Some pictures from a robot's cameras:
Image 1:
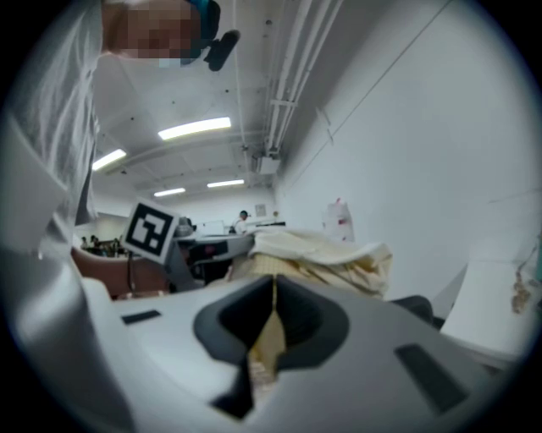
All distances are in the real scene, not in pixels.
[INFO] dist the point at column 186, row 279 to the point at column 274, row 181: 5.37 m.
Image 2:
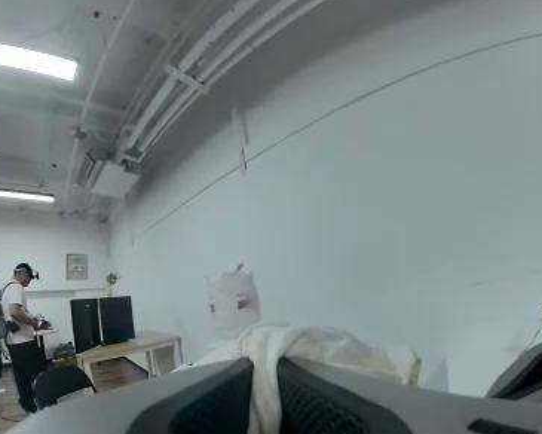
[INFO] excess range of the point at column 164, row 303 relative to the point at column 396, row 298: 1.39 m.
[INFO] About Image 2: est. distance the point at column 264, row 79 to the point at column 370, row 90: 0.94 m.
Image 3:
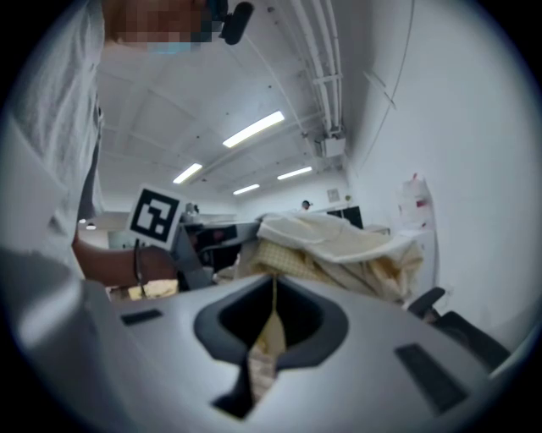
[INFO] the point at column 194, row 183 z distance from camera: 4.53 m.
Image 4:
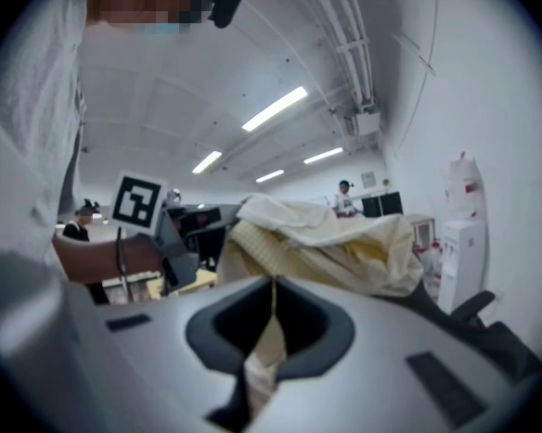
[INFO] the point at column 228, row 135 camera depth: 3.42 m.
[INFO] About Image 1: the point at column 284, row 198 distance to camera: 4.07 m.
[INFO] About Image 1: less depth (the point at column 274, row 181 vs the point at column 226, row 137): The point at column 226, row 137.
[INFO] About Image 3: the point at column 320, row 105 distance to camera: 1.97 m.
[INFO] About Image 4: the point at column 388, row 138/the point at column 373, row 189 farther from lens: The point at column 373, row 189.
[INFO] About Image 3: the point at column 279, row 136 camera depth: 3.06 m.
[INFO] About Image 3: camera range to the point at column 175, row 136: 2.47 m.
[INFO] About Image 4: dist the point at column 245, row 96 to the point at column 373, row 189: 4.86 m.
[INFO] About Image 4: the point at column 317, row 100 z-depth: 2.30 m.
